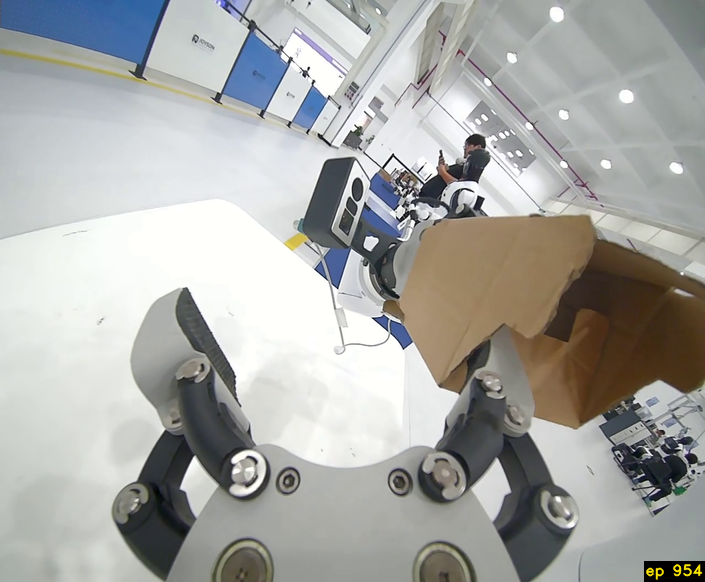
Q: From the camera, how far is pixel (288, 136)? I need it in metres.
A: 4.8 m
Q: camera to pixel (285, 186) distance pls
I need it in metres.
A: 3.1 m
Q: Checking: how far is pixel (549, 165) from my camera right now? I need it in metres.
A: 5.8 m
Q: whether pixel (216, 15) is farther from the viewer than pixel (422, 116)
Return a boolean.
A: False
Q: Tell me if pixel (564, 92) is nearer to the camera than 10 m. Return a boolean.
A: True
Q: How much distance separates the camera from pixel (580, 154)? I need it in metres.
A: 5.1 m
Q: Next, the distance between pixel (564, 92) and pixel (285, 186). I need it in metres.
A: 5.2 m
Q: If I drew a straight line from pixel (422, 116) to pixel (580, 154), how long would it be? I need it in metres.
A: 3.5 m
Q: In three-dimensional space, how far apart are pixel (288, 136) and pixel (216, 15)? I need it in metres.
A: 2.2 m
